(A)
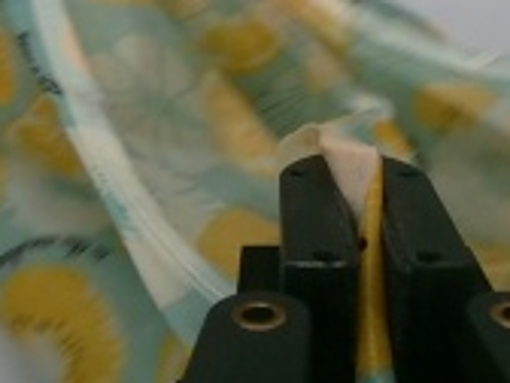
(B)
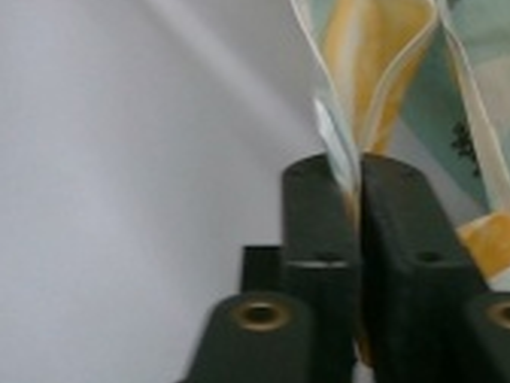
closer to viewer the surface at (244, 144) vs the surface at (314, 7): the surface at (314, 7)
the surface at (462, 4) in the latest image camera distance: 14.6 centimetres
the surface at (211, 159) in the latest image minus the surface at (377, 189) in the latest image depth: 8.4 centimetres
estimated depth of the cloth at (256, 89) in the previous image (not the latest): 19.4 centimetres
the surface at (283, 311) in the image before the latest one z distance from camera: 7.3 centimetres
